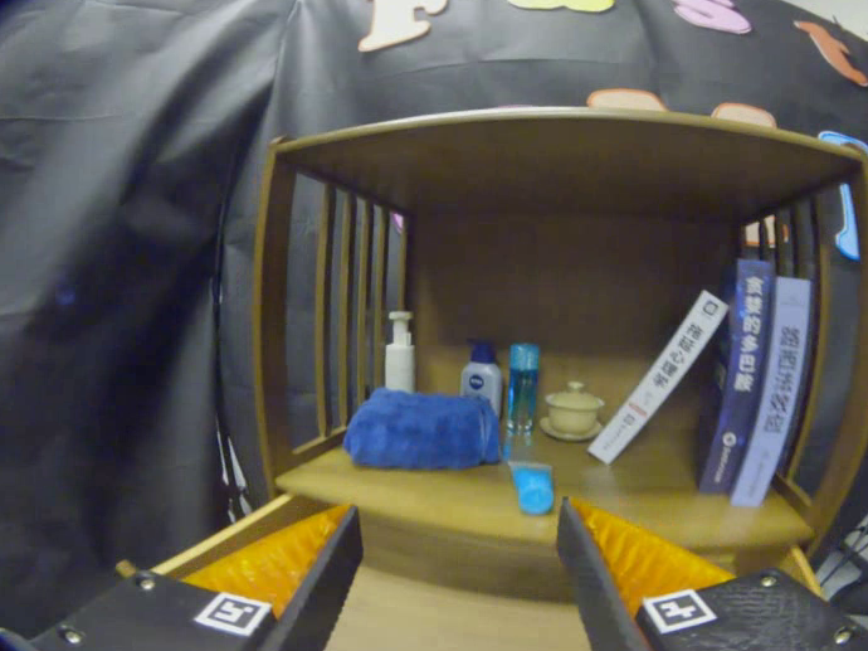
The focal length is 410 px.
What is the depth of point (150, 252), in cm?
53.6
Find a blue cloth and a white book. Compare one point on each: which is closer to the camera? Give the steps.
Blue cloth: pixel (410, 431), depth ≈ 42.3 cm
White book: pixel (790, 314), depth ≈ 28.2 cm
Comparison: 28.2 < 42.3
Answer: white book
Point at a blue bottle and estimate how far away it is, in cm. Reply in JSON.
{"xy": [522, 355], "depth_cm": 54.3}
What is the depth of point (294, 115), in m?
0.679
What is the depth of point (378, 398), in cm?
49.4
